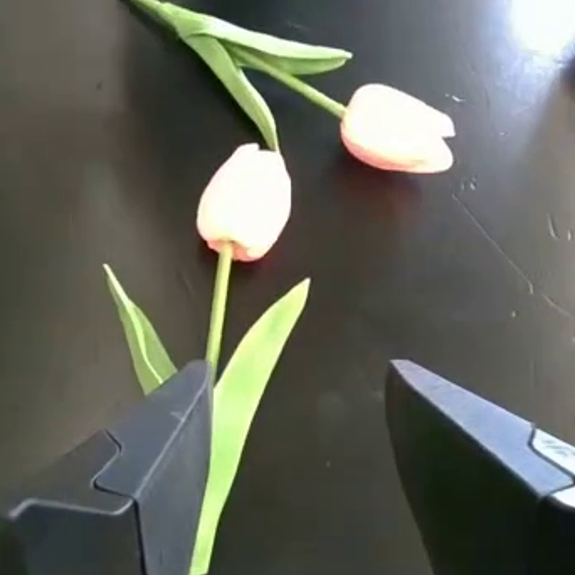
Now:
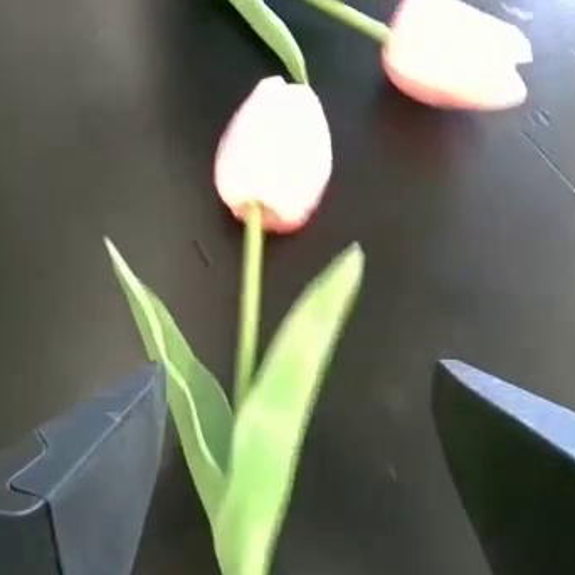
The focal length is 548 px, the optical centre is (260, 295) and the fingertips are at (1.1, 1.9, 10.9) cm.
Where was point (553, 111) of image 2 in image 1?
[480, 179]
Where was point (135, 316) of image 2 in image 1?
[125, 329]
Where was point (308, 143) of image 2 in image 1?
[273, 196]
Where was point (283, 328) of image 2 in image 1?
[243, 343]
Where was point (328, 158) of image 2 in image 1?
[288, 207]
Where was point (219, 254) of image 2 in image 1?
[195, 280]
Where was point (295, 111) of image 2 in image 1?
[265, 171]
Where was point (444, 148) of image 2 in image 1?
[388, 203]
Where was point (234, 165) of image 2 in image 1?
[211, 208]
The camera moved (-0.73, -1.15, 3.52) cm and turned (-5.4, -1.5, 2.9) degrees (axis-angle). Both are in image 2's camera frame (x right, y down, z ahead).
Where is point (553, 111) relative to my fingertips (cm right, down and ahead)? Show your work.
Match in image 1: (480, 179)
Lens distortion: small
Without the rotation = (480, 179) rotated by (5.4, 1.5, -2.9) degrees = (495, 110)
Shift in x = 495 - 553 = -58 px
Pixels from centre = 495 - 260 = 235 px
Depth = (focal length * move right - pixels from centre * move ahead) / shift = (548 * (-0.73) - 235 * 3.52) / (-58) = (-400.04 - 827.2) / (-58) = -1227.24 / (-58) = 21.2 cm
Right of the camera: about 11.5 cm
Down from the camera: about -7.2 cm
From the fingertips = (right, down, depth) - fingertips = (11.5, -7.2, 21.2) - (1.1, 1.9, 10.9) = (10.4, -9.1, 10.3) cm
Between the fingers? no
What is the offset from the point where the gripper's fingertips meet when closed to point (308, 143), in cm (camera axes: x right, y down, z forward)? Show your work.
Match in image 1: (273, 196)
Lens distortion: small
Without the rotation = (273, 196) rotated by (5.4, 1.5, -2.9) degrees = (281, 141)
Shift in x = 281 - 308 = -27 px
Pixels from centre = 281 - 260 = 21 px
Depth = (focal length * move right - pixels from centre * move ahead) / shift = (548 * (-0.73) - 21 * 3.52) / (-27) = (-400.04 - 73.92) / (-27) = -473.96 / (-27) = 17.6 cm
Right of the camera = (x - centre x) * depth / focal length = (308 - 260) * 17.6 / 548 = 1.5 cm
Down from the camera = (y - centre y) * depth / focal length = (143 - 295) * 17.6 / 548 = -4.9 cm
From the fingertips = (right, down, depth) - fingertips = (1.5, -4.9, 17.6) - (1.1, 1.9, 10.9) = (0.4, -6.8, 6.7) cm
Between the fingers? no
